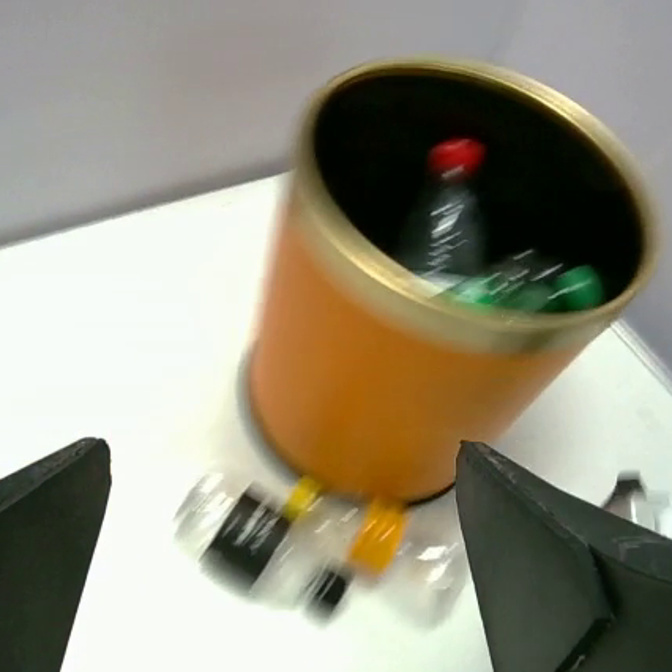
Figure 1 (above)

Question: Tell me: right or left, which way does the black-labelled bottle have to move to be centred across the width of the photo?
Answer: Left

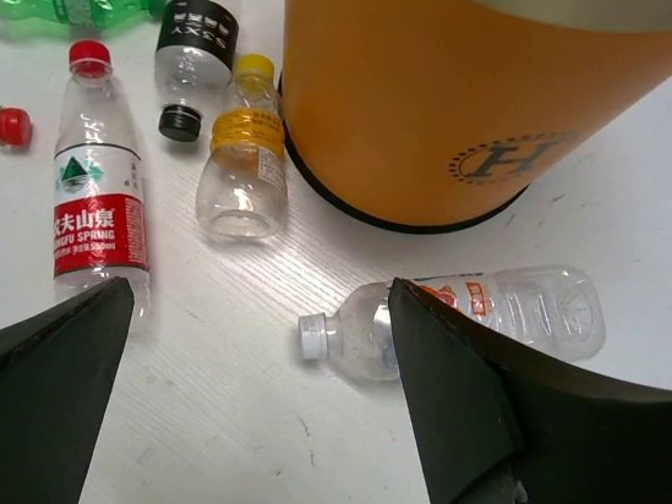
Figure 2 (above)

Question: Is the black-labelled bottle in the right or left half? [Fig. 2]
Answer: Left

